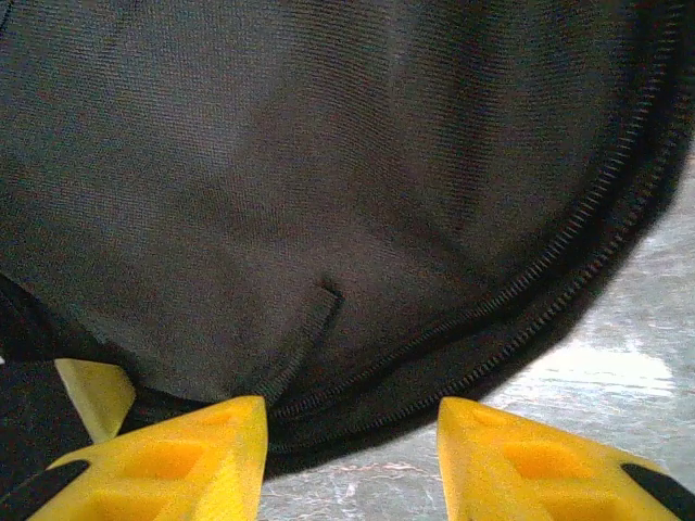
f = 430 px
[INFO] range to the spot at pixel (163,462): 72 millimetres
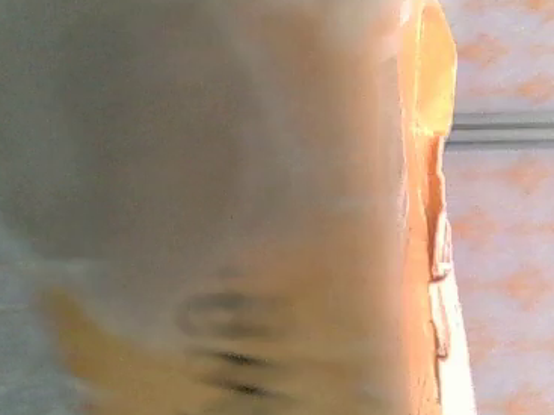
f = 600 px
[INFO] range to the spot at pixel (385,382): 67 millimetres
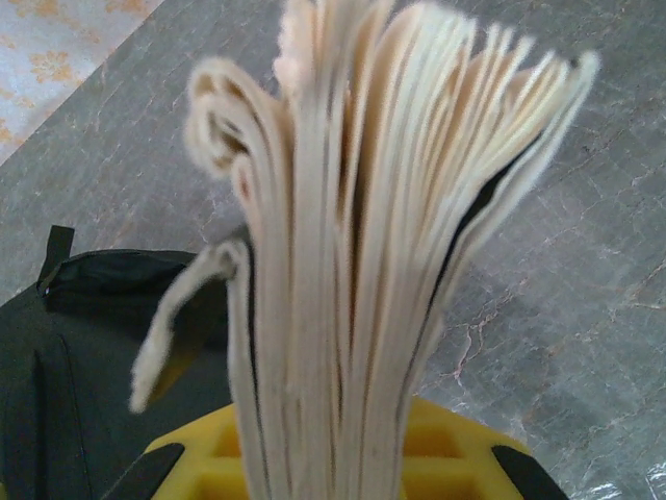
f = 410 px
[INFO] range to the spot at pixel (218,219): 426 millimetres
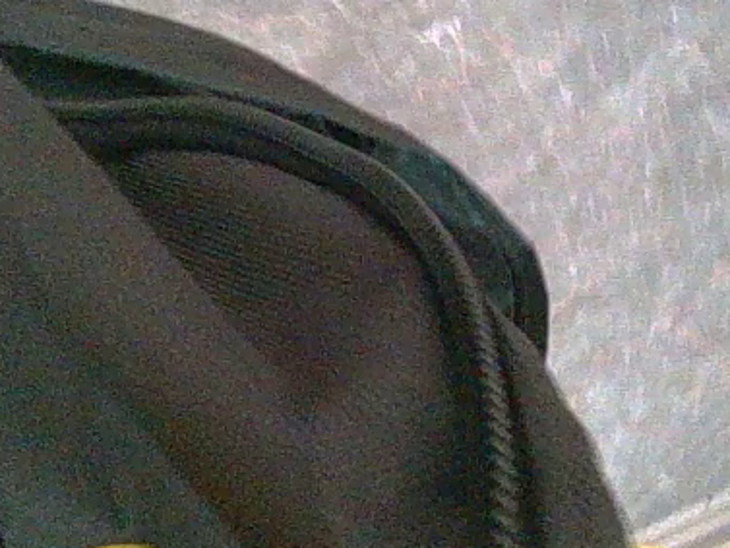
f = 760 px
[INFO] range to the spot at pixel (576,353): 475 millimetres
